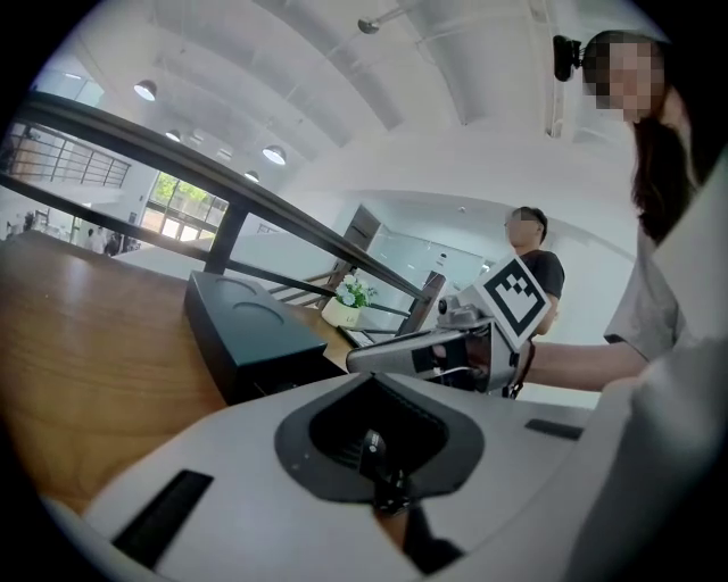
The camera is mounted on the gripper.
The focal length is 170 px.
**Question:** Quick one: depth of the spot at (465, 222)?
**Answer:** ~2.84 m.

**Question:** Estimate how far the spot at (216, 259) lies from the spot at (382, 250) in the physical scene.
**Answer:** ~4.08 m.

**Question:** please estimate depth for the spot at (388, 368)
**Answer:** ~0.13 m.

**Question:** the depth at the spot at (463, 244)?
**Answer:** ~3.23 m.

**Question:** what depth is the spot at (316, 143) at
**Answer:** ~3.27 m.

